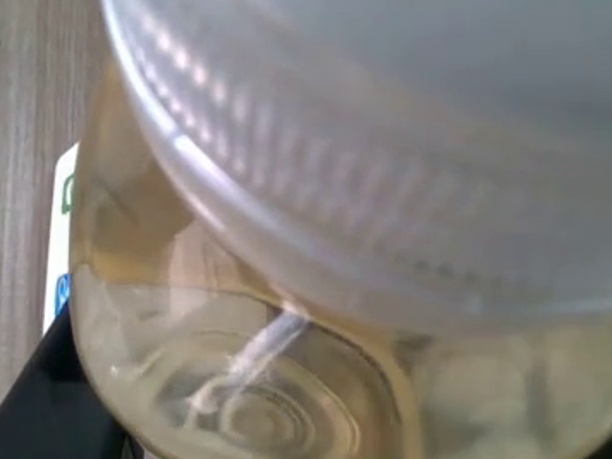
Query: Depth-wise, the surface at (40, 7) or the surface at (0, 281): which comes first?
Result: The surface at (0, 281).
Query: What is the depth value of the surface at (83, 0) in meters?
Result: Approximately 0.297m.
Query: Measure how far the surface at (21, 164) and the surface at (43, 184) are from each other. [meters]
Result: Approximately 0.013m.
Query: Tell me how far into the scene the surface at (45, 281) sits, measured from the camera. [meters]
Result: Approximately 0.237m.
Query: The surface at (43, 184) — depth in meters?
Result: Approximately 0.249m.
